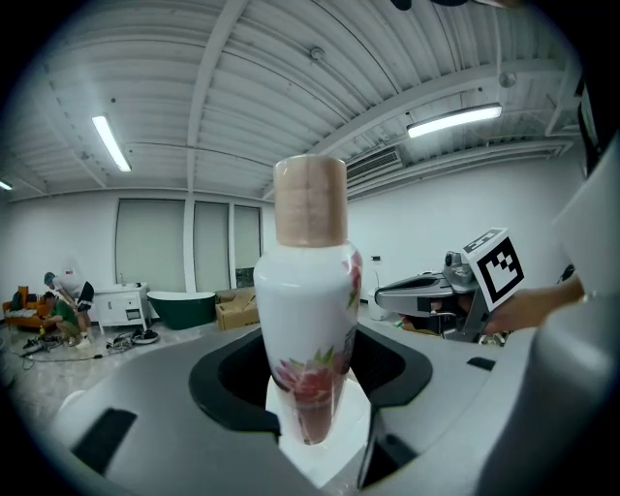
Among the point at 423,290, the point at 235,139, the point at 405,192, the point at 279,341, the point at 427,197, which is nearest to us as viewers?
the point at 279,341

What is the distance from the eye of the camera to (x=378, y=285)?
117.69 inches

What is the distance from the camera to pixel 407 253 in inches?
102.65

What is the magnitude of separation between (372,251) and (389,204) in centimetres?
109.0

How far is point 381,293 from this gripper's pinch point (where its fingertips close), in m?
0.14

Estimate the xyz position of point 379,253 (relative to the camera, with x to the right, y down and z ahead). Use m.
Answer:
(1.518, 0.108, 3.056)

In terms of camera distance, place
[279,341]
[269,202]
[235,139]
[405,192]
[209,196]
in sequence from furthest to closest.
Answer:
[269,202] → [209,196] → [405,192] → [235,139] → [279,341]

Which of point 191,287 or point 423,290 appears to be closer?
point 423,290

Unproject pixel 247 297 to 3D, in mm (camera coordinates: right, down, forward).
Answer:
(-1003, 791, 2169)

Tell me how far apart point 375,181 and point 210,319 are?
422.1 centimetres

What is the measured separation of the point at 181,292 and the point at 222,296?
111.9 centimetres

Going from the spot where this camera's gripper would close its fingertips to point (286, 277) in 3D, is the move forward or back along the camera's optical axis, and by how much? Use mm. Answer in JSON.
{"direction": "back", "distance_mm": 48}

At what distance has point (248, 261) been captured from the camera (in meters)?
3.65

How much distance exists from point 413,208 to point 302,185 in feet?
10.62

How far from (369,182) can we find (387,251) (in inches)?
58.27

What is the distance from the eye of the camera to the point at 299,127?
167.4 cm

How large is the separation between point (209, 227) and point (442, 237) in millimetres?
4862

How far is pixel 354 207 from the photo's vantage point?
3.48 metres

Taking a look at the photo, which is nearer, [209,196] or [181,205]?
[181,205]

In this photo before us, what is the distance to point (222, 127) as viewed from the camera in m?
1.44

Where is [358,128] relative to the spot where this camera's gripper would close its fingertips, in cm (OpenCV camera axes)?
(58.9, -153.5, 134.8)

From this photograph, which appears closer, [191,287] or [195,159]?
[195,159]

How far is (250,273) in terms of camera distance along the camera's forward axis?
367.9 cm

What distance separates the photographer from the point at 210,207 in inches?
121.28

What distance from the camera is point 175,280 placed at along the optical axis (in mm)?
2474

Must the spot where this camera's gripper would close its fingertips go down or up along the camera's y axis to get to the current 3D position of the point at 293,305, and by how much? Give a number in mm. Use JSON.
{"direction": "up", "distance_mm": 29}

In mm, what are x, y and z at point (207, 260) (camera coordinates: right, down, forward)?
(-2399, 273, 3018)
